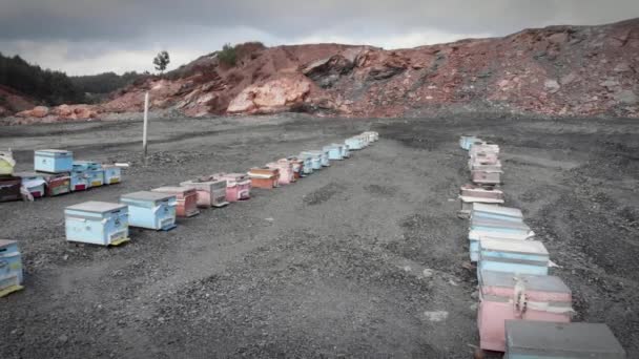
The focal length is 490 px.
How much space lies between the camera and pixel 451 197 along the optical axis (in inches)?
503

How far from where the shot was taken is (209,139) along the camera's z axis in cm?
2436

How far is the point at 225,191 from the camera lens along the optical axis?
439 inches

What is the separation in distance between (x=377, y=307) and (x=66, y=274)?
4.19 meters

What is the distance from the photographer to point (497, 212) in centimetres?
805

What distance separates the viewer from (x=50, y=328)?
5.13 meters

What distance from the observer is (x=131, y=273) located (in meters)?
6.71

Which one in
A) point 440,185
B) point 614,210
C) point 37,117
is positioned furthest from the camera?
point 37,117

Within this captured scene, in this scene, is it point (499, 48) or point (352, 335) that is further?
point (499, 48)

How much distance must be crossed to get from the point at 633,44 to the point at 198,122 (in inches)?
1234

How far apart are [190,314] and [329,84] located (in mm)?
37931

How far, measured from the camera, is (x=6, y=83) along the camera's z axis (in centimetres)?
5822

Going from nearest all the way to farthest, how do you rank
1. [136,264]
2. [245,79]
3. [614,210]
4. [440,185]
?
1. [136,264]
2. [614,210]
3. [440,185]
4. [245,79]

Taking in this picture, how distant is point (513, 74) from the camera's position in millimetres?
36906

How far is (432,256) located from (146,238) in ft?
15.8

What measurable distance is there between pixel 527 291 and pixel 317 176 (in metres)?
10.7

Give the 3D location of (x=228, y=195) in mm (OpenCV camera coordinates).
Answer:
(-2142, 384, 11438)

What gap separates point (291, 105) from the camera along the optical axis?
125ft

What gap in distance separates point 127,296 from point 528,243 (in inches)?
198

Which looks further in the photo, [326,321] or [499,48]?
[499,48]

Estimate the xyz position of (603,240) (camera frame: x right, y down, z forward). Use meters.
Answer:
(5.44, 1.18, 9.30)

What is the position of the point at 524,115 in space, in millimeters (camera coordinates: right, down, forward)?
(13476, -4170, 31844)
